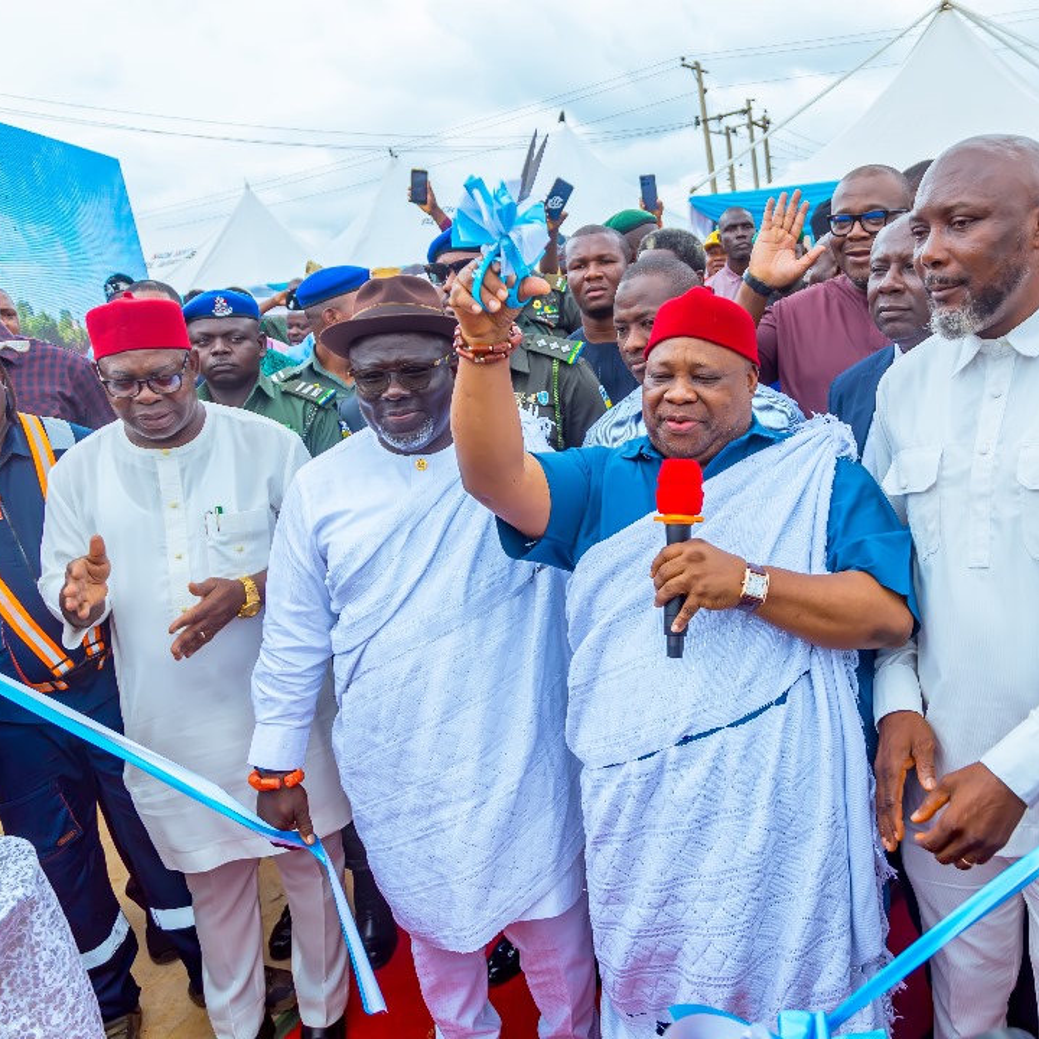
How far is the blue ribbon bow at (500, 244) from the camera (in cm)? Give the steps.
Endpoints: (479, 177), (479, 304)
True size ≈ 25.6 cm
Size in pixels = 304 − 177 = 127 px
Focal length ≈ 920 px
Depth = focal length × true size / size in pixels = 920 × 25.6 / 127 = 185.4 cm
